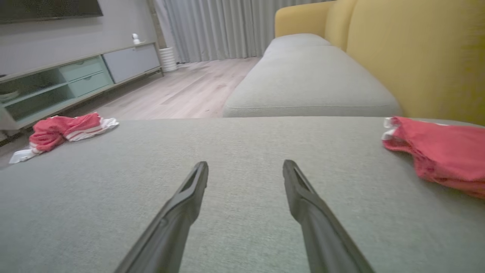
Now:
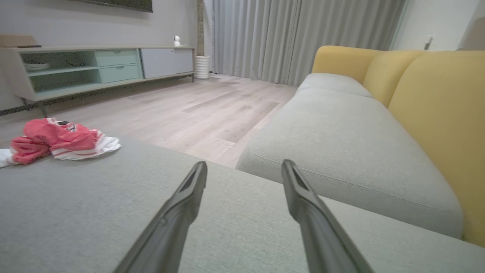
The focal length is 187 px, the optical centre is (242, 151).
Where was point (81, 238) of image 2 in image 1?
[115, 166]
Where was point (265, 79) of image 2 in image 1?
[233, 56]
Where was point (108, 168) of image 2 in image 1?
[116, 135]
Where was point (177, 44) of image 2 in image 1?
[137, 41]
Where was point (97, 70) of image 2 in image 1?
[66, 86]
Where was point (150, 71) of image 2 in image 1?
[119, 75]
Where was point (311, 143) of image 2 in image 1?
[274, 87]
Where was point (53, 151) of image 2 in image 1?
[67, 136]
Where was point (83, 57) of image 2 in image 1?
[48, 76]
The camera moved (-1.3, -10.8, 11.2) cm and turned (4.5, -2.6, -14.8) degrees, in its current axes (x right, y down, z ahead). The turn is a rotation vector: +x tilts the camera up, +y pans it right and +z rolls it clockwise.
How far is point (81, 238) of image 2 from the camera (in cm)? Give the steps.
In image 1: (115, 166)
Lens distortion: too large to triangulate
Depth by eye ≈ 21.7 cm
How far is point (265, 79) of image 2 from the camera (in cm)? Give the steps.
In image 1: (233, 56)
Lens distortion: small
Without the rotation = (233, 56) rotated by (-4.5, 2.6, 14.8) degrees = (263, 75)
Disparity in y = 75 - 79 = -4 px, too small to triangulate
Depth by eye ≈ 356.6 cm
